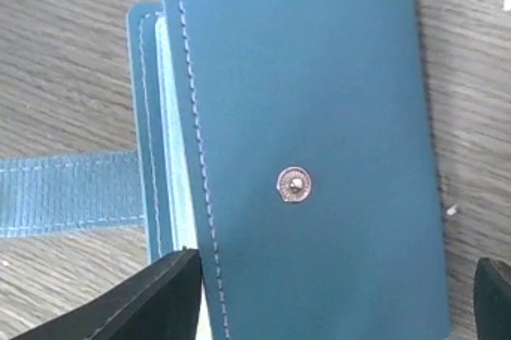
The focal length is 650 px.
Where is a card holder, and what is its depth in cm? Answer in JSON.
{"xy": [281, 102], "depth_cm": 15.6}
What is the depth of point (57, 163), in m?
0.162
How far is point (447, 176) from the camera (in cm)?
19.1
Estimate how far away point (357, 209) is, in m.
0.167
